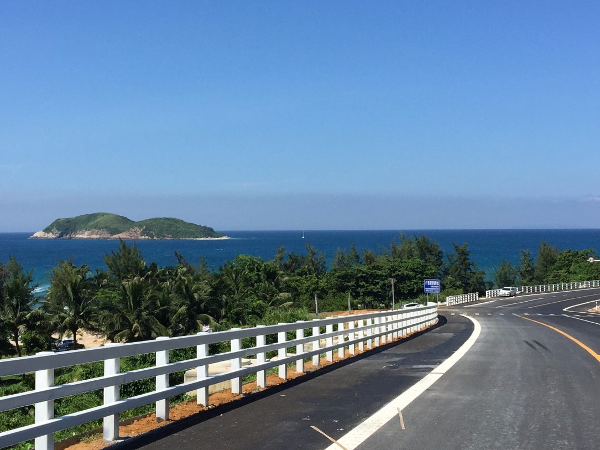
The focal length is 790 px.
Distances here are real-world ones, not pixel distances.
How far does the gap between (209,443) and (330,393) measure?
4.38 metres

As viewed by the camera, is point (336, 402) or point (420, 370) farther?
point (420, 370)

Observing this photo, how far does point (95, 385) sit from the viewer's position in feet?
28.0

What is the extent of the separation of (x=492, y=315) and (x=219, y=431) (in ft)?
180

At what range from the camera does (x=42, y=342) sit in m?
65.3

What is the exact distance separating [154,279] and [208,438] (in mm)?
62575

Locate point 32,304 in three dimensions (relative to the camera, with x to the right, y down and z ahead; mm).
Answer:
(-24355, 7269, 71146)

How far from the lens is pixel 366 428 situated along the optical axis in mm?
9430

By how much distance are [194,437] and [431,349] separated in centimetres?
1444

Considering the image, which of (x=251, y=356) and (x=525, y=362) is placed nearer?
(x=251, y=356)

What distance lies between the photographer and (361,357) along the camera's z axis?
20.2 m

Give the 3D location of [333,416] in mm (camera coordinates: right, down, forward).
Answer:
(426, 2484, 10432)

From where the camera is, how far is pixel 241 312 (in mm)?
73616

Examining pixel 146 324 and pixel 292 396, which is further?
pixel 146 324

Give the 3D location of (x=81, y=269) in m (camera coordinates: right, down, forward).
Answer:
(-21.51, 4.43, 77.10)

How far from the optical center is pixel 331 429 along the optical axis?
9.46m

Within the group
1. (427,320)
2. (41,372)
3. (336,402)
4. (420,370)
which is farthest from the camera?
(427,320)

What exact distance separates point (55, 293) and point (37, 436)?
219 feet

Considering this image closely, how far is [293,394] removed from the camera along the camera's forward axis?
12.7 m

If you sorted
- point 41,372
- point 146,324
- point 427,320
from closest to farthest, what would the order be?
point 41,372 → point 427,320 → point 146,324

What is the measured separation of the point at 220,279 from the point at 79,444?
60392mm

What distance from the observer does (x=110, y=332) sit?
5701 cm

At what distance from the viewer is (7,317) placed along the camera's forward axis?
64.7 metres
